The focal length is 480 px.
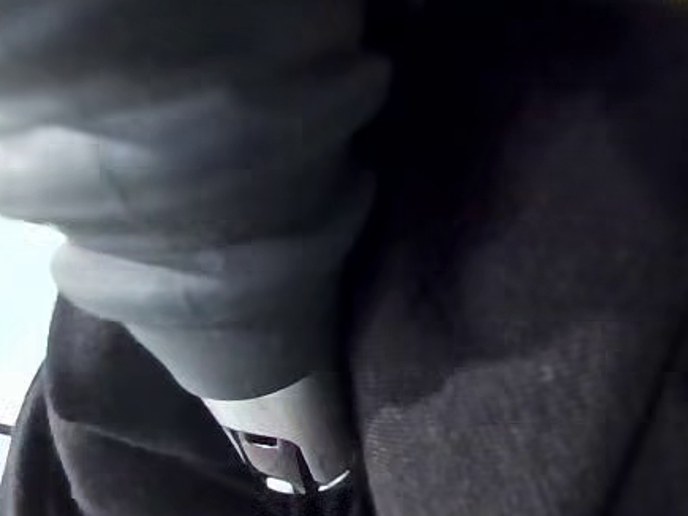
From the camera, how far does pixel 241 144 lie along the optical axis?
51mm

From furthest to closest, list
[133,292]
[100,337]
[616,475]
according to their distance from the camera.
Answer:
1. [100,337]
2. [133,292]
3. [616,475]

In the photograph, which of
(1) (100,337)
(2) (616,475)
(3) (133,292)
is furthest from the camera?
(1) (100,337)

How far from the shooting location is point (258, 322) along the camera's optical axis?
64mm

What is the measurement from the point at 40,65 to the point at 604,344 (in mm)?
61

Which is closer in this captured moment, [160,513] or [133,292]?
[133,292]

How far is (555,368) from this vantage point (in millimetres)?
52

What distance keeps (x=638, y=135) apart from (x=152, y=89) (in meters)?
0.054

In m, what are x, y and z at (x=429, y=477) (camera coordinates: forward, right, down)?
(0.060, 0.011, 0.029)

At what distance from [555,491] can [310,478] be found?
1.67 inches

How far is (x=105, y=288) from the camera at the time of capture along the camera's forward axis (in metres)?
0.065

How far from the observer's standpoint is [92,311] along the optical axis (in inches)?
2.63

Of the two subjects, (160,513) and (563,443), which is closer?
(563,443)

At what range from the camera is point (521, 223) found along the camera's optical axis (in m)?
0.057

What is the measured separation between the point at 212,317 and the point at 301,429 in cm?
2.3

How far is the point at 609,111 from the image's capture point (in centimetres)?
5.6

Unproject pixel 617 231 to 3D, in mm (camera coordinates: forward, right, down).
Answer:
(54, 32, -3)

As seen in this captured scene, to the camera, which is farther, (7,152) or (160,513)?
(160,513)

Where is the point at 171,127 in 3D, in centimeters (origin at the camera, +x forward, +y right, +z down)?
(4.9, -1.6, -1.2)

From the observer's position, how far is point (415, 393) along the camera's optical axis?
61mm

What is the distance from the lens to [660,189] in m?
0.055

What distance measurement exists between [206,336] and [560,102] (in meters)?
0.054
